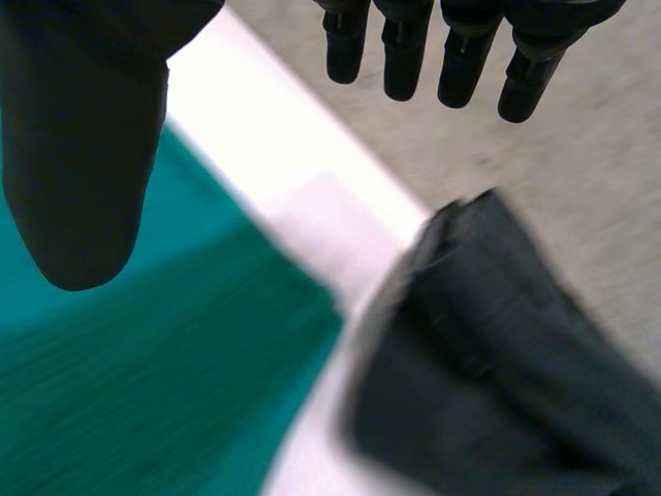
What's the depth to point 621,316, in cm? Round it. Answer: Approximately 56 cm.
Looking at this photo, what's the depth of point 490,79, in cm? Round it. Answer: Approximately 53 cm.
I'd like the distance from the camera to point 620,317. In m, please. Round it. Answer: Approximately 0.56 m.
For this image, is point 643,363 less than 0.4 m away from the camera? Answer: No.
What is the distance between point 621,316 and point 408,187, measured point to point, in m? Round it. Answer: Approximately 0.34 m.
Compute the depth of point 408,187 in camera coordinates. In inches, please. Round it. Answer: Approximately 24 in.
